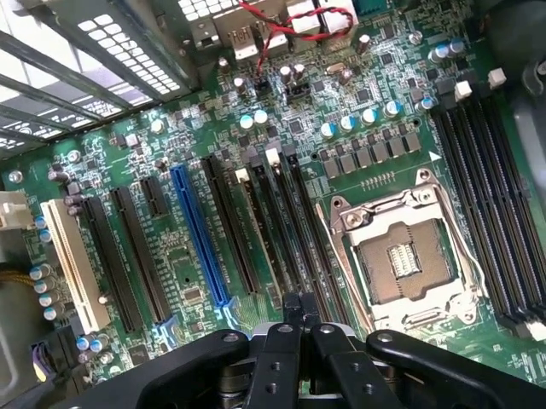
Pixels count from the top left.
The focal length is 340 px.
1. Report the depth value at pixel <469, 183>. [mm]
206
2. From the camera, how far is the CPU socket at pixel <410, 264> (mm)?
209
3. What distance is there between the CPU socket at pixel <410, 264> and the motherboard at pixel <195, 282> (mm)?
137
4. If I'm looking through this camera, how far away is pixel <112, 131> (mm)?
215
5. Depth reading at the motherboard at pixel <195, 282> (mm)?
217
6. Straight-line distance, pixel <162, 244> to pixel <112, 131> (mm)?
80
